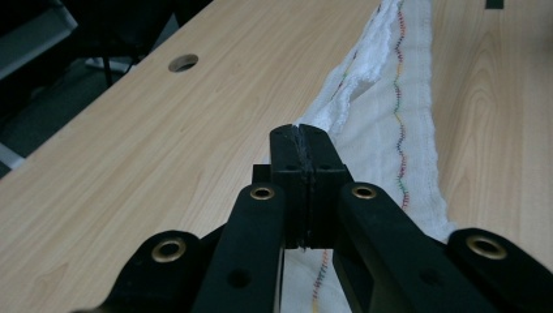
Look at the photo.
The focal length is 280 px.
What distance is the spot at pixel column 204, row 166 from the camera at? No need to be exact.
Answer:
12 inches
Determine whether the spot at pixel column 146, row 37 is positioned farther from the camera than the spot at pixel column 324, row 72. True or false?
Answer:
true
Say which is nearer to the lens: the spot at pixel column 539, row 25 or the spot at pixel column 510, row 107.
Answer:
the spot at pixel column 510, row 107
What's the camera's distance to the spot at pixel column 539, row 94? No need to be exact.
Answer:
11 inches
